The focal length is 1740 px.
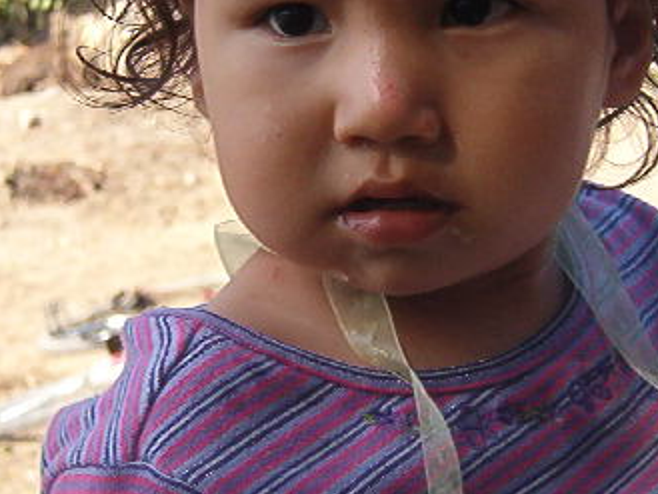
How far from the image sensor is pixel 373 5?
4.81ft

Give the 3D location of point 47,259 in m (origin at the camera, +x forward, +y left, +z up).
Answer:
(7.91, 1.27, -0.05)

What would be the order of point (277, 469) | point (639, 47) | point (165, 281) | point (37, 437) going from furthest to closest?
point (165, 281), point (37, 437), point (639, 47), point (277, 469)

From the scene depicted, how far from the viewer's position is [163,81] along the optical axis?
2029mm

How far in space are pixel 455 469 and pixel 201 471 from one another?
23cm

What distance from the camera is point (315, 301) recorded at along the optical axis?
1.62 metres

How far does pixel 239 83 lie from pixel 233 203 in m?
0.11

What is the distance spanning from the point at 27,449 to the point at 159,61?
146 inches

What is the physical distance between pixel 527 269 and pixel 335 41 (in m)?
0.36

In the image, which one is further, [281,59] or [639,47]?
[639,47]

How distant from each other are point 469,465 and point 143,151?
844 centimetres

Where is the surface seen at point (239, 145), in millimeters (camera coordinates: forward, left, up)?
(1545, 79, 90)

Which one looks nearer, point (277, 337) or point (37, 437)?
point (277, 337)

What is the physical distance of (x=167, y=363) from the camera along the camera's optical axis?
154cm

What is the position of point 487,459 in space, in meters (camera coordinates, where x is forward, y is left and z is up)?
(1.58, -0.14, -0.19)

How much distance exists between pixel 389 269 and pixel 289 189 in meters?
0.11

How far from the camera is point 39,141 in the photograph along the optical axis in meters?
10.2

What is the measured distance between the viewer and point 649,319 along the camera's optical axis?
178 centimetres

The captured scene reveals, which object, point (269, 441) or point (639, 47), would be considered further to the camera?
point (639, 47)

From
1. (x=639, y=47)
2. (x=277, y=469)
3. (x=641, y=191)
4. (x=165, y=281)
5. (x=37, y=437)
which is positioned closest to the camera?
(x=277, y=469)

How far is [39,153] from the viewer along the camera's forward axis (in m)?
9.88

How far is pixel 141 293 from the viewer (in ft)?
21.7

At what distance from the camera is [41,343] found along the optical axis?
248 inches
